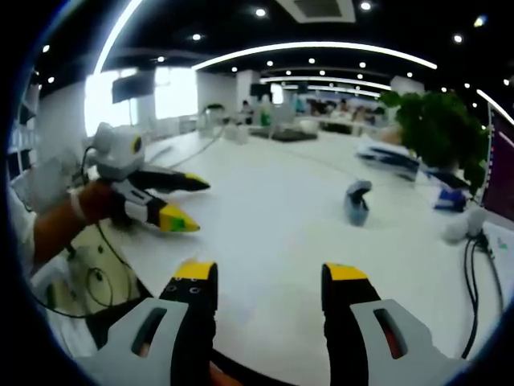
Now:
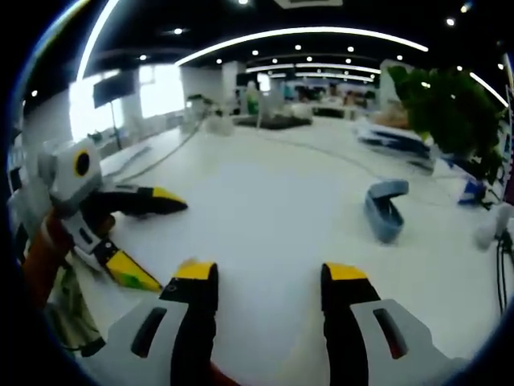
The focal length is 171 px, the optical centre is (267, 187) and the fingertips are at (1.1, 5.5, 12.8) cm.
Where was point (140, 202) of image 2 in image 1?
[174, 182]
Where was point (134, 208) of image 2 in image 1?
[168, 186]
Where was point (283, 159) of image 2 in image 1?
[289, 167]
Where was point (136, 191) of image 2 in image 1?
[172, 174]
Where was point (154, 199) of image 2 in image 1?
[187, 179]
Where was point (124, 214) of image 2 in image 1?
[157, 191]
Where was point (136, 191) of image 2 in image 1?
[171, 173]
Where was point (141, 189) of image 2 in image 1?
[175, 173]
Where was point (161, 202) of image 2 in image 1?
[192, 183]
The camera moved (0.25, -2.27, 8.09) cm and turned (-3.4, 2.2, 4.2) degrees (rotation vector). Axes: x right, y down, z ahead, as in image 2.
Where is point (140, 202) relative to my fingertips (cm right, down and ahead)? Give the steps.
In image 1: (174, 182)
Lens distortion: too large to triangulate
Depth ≈ 16.8 cm
Right of the camera ≈ -15.7 cm
Down from the camera ≈ 1.8 cm
From the fingertips = (right, down, depth) - fingertips = (-15.7, 1.8, 16.8) - (1.1, 5.5, 12.8) = (-16.8, -3.7, 4.0) cm
Between the fingers? no
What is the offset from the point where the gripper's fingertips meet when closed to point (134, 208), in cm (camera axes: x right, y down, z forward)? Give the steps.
In image 1: (168, 186)
Lens distortion: too large to triangulate
Depth ≈ 16.8 cm
Right of the camera ≈ -17.0 cm
Down from the camera ≈ 2.7 cm
From the fingertips = (right, down, depth) - fingertips = (-17.0, 2.7, 16.8) - (1.1, 5.5, 12.8) = (-18.1, -2.8, 4.0) cm
Between the fingers? no
